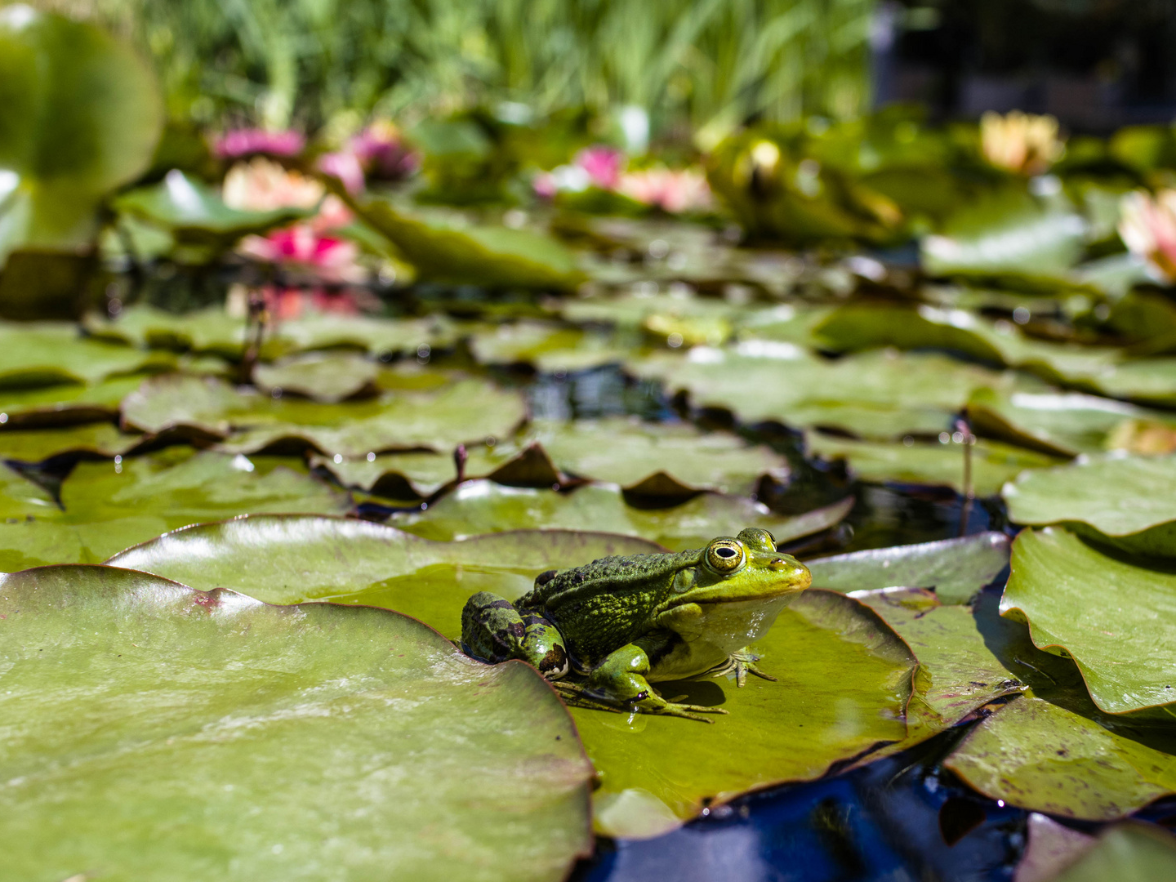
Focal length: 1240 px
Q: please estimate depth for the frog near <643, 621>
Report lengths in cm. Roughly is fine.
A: Maybe 29 centimeters.
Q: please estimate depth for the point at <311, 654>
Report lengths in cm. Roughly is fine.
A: Maybe 26 centimeters.
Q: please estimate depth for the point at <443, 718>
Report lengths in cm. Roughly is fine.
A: Maybe 25 centimeters.
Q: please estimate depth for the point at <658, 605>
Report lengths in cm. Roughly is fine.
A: Maybe 29 centimeters.
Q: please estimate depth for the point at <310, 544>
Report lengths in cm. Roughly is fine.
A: Maybe 32 centimeters.
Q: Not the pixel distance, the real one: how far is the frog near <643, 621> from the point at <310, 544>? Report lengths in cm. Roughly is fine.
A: Looks like 9 centimeters.
